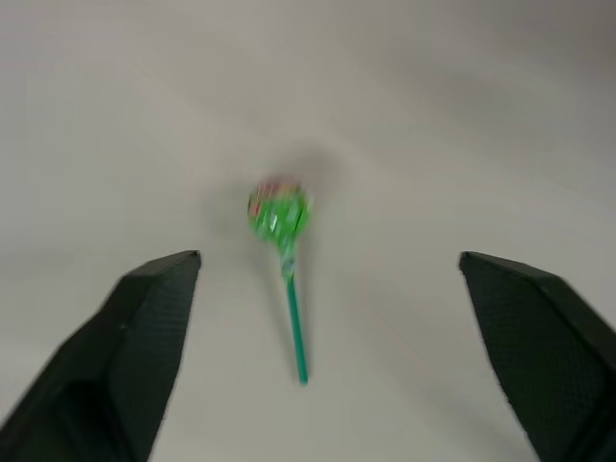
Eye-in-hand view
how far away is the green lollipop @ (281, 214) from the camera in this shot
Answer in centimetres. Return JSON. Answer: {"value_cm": 15.8}
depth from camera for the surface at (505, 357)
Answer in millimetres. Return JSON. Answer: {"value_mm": 82}
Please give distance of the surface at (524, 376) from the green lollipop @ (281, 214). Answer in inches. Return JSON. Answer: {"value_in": 4.2}
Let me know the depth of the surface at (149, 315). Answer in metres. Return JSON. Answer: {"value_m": 0.069}
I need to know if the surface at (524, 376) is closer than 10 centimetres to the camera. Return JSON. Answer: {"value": true}
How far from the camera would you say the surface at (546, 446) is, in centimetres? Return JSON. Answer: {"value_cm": 6.8}
